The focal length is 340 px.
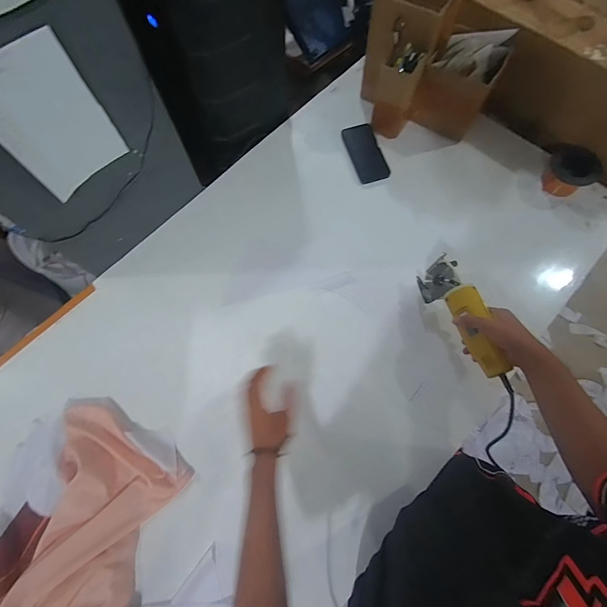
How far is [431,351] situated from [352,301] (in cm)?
19.1

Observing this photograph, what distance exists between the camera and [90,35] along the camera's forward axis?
45.0 centimetres

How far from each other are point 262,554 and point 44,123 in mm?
664

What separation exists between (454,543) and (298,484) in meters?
0.307

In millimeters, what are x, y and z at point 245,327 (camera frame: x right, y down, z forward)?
(-127, 53, 739)

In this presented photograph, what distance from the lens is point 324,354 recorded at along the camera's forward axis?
705mm

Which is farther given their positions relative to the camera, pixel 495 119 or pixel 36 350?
pixel 495 119

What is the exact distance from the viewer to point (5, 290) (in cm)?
124.4

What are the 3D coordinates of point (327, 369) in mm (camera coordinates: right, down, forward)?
(50, 137, 696)

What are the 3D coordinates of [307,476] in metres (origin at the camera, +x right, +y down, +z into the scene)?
(0.008, 0.325, 0.629)

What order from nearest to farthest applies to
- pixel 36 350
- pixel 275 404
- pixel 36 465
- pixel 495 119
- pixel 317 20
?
pixel 275 404 < pixel 36 465 < pixel 36 350 < pixel 495 119 < pixel 317 20

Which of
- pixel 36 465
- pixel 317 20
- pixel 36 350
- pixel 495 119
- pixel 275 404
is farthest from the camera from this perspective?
pixel 317 20

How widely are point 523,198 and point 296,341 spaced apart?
2.121 feet

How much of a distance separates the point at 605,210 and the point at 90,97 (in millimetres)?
1061

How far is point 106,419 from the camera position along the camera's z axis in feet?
2.110

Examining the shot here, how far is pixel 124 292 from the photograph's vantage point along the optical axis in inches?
30.38

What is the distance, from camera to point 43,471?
2.016 feet

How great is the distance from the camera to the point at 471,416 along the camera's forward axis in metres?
0.634

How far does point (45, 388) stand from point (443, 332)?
0.827m

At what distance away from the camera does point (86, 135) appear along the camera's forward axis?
536mm

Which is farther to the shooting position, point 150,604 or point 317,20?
point 317,20

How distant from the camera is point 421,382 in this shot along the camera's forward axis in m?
0.669
